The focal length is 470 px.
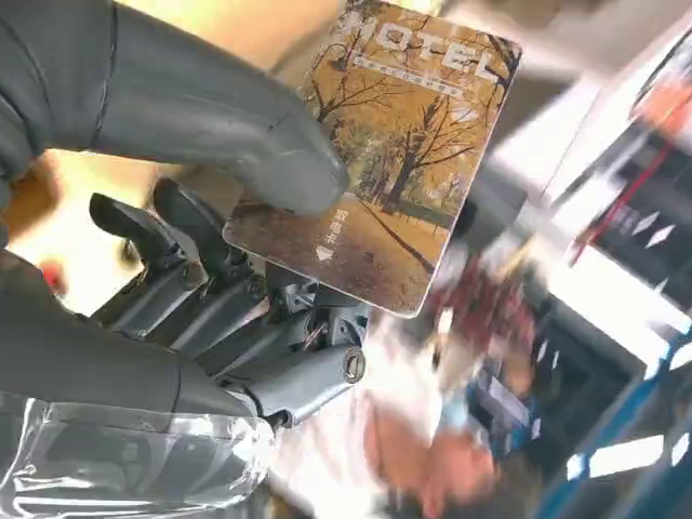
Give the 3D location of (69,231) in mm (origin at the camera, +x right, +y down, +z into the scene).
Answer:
(-263, -26, 434)

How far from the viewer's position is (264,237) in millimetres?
124

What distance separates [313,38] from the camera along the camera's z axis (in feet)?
1.661

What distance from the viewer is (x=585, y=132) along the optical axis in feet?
1.894

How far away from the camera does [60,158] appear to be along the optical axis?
38.3 centimetres

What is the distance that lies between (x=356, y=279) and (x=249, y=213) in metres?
0.034

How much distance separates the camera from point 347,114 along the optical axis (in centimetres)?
13.2

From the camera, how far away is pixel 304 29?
0.491 m

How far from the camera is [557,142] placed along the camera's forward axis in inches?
23.86

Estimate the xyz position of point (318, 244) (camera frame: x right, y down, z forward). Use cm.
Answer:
(-0.7, -0.4, 12.4)

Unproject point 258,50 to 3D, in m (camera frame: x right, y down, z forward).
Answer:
(-0.087, -0.209, 0.465)

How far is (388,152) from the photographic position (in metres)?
0.130

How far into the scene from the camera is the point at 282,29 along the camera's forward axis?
1.542 ft
